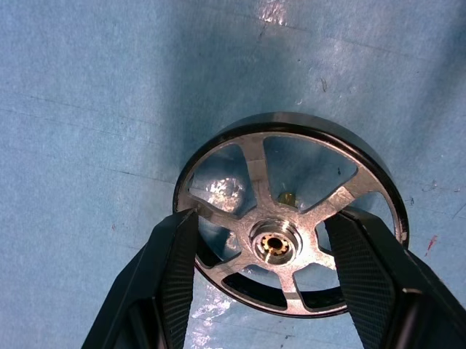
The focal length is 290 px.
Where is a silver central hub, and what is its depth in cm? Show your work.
Pixel: (275, 240)
Endpoints: (250, 242), (300, 242)
Size in the image = 300 - 250 = 50 px
Physical size ≈ 1.8 cm
Distance from the camera = focal length · physical size / size in the image = 290 · 1.8 / 50 = 10.4 cm
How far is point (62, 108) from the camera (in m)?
0.112
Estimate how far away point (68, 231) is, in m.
0.132
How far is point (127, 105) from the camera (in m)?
0.110
